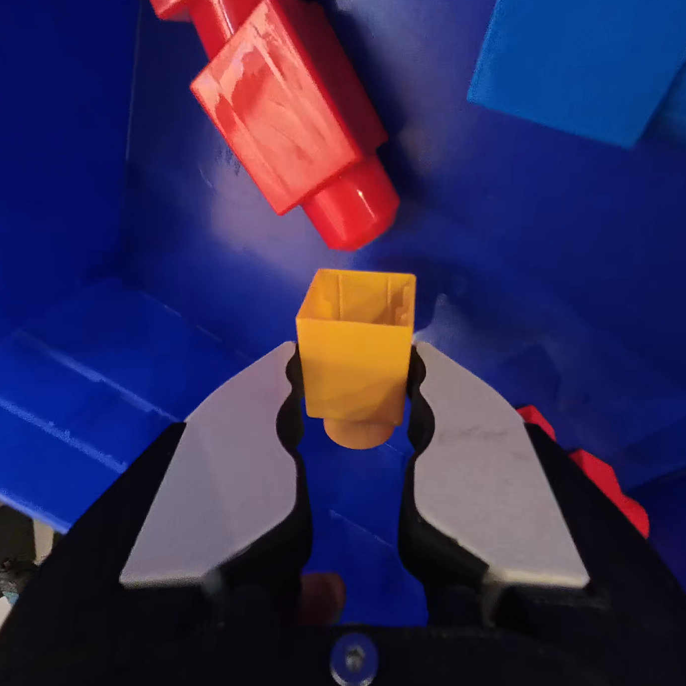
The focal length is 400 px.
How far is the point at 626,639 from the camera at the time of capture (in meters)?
0.049

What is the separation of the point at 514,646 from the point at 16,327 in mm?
196

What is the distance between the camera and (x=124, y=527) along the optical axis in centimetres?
6.7

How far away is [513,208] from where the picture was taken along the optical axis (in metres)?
0.131

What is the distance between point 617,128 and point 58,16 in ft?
0.464

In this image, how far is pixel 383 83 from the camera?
12.6 cm

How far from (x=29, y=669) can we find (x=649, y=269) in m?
0.171

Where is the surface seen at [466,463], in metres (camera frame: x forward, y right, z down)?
(0.079, 0.025, 0.025)

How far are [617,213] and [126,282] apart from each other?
0.662ft

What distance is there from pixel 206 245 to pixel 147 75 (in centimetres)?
5.7

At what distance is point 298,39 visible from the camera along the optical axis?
10.0 centimetres

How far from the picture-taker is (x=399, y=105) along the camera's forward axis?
127mm

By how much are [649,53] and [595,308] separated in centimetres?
7.8

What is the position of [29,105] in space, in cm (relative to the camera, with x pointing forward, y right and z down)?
(12.4, -8.8, -6.5)

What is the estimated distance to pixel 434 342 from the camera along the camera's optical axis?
6.53 inches

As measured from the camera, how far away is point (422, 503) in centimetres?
7.0

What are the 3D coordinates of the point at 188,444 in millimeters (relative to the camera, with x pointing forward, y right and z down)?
(86, -33, 22)

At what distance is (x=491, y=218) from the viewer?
0.442 ft
